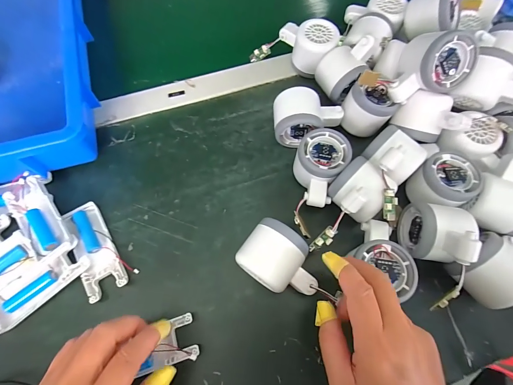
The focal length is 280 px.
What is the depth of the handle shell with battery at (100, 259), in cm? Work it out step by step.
Edges: (78, 207), (120, 287)
Physical size: about 9.9 cm
Size in pixels = sqrt((120 - 78)^2 + (287 - 207)^2) = 90 px
Depth = focal length * physical size / size in pixels = 280 * 9.9 / 90 = 30.8 cm
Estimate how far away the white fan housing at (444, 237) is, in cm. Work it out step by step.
Edges: (396, 231), (481, 243)
Physical size: about 8.7 cm
Size in pixels = sqrt((481 - 396)^2 + (243 - 231)^2) = 86 px
Depth = focal length * physical size / size in pixels = 280 * 8.7 / 86 = 28.3 cm
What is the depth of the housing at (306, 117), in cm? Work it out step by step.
Edges: (273, 115), (343, 115)
Physical size: about 9.0 cm
Size in pixels = 343 - 273 = 70 px
Depth = focal length * physical size / size in pixels = 280 * 9.0 / 70 = 36.0 cm
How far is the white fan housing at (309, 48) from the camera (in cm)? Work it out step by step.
Edges: (279, 37), (340, 37)
Physical size: about 8.8 cm
Size in pixels = 340 - 279 = 61 px
Depth = focal length * physical size / size in pixels = 280 * 8.8 / 61 = 40.4 cm
